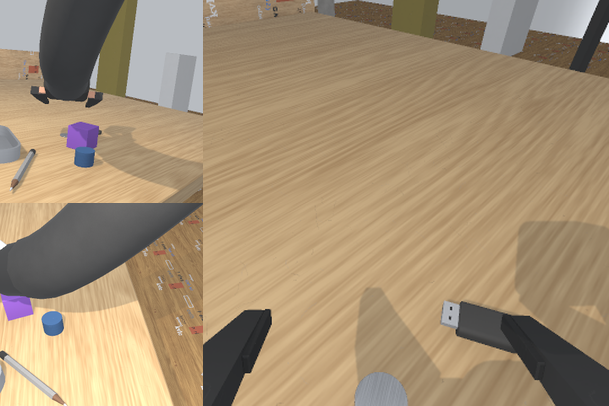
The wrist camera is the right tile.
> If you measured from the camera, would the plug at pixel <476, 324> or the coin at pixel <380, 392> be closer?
Should be the coin.
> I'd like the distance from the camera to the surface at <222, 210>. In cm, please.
That's 22.7 centimeters.
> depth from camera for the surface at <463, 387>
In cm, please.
That's 16.0 centimeters.
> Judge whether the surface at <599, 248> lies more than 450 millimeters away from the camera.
no
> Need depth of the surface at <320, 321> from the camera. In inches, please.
It's about 6.8 inches away.
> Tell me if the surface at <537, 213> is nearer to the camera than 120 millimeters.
no
